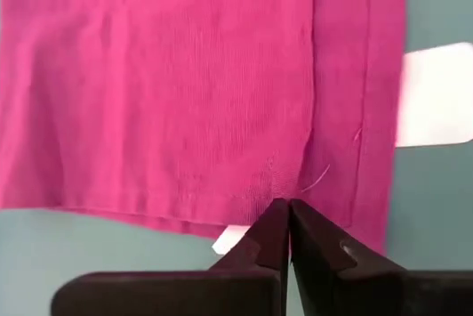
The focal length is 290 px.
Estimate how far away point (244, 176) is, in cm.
13.1
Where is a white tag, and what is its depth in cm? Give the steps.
Position in the image: (438, 95)
Edges: (435, 47), (438, 144)
Size in the image = √((438 - 435)² + (144 - 47)²) = 97 px
Physical size ≈ 3.7 cm
Depth = focal length × physical size / size in the image = 290 × 3.7 / 97 = 11.1 cm
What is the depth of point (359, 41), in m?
0.119
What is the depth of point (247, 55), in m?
0.131
